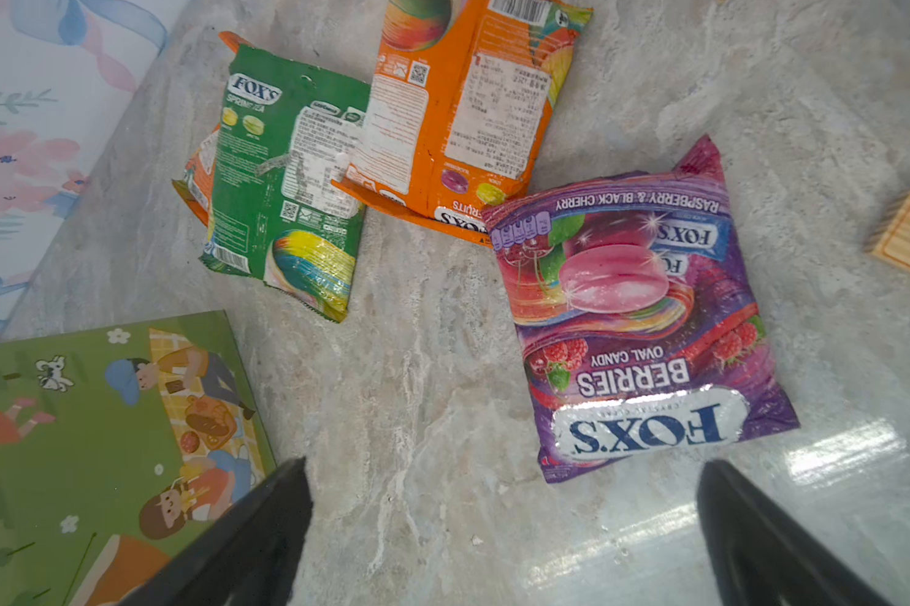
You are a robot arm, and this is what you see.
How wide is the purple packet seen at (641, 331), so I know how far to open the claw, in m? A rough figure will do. 0.12
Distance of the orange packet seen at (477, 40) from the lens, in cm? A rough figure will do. 24
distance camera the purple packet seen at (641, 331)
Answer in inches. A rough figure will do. 8
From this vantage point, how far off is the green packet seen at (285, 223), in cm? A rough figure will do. 31
